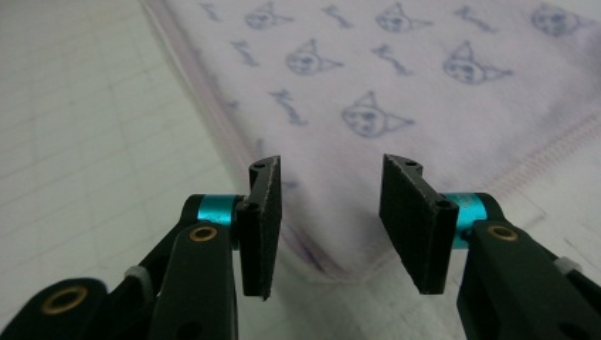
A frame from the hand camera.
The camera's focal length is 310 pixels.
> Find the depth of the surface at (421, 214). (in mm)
Roughly 77 millimeters.
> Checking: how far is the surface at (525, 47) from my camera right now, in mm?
171 millimeters.
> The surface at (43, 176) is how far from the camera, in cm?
It's about 15.7 centimeters away.
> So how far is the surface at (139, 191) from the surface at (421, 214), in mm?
~126 millimeters
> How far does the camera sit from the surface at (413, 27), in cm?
The depth is 18.7 centimeters.
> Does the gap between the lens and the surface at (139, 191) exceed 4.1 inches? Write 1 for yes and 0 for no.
1
